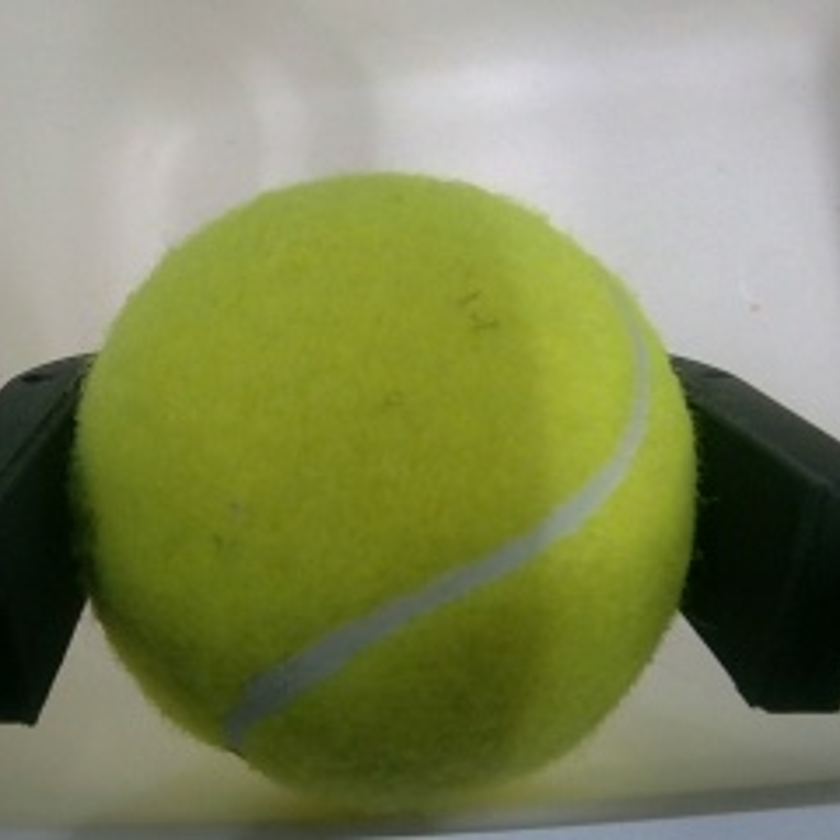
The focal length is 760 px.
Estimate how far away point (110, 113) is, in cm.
22.2
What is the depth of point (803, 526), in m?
0.071
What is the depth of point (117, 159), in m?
0.229
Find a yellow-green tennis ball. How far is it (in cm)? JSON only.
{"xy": [386, 446], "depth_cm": 6.7}
